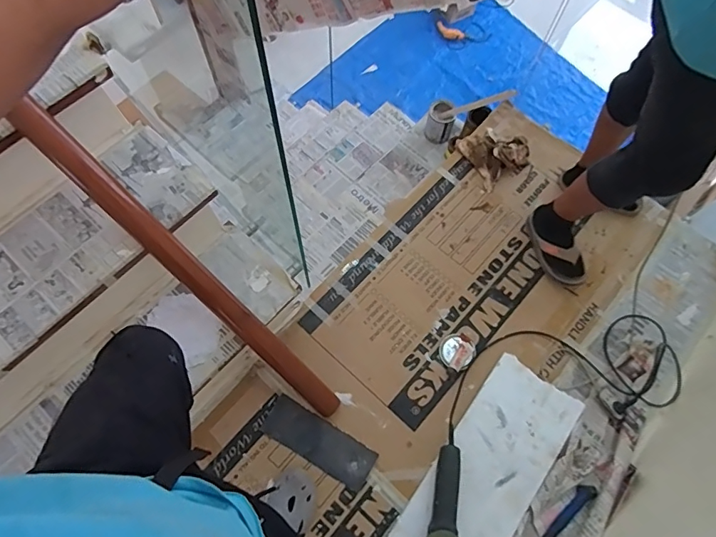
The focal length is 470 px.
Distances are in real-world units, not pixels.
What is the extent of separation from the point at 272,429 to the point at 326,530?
0.284 meters

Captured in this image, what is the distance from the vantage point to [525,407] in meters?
1.274

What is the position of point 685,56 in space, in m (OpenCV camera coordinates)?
(0.582, -0.376, 0.841)

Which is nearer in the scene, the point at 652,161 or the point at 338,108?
the point at 652,161

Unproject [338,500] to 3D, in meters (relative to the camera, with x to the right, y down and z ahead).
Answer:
(-0.051, 0.597, 1.220)

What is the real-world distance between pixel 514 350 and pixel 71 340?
1.160 metres

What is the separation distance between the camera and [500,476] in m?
1.216

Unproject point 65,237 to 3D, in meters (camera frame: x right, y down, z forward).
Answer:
(-0.637, -0.068, 1.035)

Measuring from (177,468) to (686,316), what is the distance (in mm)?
1463

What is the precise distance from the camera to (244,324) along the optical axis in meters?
1.130

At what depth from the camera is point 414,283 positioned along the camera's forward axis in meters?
1.443

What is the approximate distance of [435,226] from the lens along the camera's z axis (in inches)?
60.03

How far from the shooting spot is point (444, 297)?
4.677ft

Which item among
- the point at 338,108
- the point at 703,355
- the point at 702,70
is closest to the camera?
the point at 702,70

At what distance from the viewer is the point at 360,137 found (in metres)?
2.179

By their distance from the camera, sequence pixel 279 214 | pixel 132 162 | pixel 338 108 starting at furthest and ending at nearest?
1. pixel 338 108
2. pixel 279 214
3. pixel 132 162

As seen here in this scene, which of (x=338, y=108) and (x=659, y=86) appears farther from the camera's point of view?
(x=338, y=108)

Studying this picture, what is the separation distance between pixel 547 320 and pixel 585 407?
258 millimetres

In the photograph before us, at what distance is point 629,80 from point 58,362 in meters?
1.591

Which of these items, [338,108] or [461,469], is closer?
[461,469]

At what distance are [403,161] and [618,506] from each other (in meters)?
1.334

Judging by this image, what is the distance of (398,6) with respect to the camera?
1.817m

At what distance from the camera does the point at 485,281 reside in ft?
4.758
